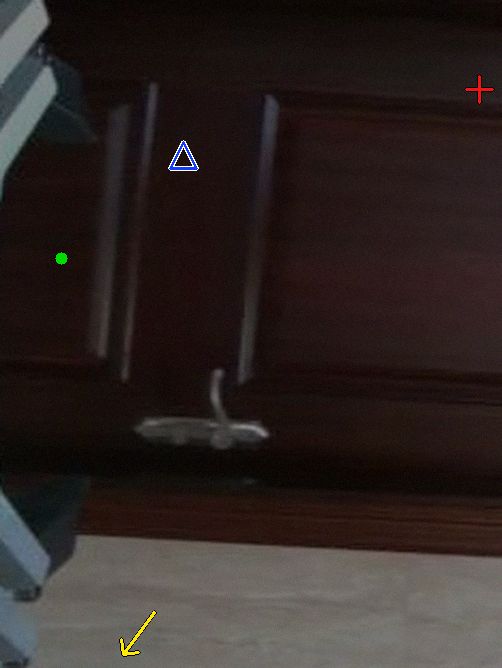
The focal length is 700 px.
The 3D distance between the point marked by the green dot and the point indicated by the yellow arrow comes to 56.5 centimeters.
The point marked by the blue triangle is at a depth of 102.3 centimeters.
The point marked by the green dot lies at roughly 105.1 centimeters from the camera.
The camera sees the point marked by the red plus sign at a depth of 99.6 centimeters.
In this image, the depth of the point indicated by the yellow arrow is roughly 101.8 centimeters.
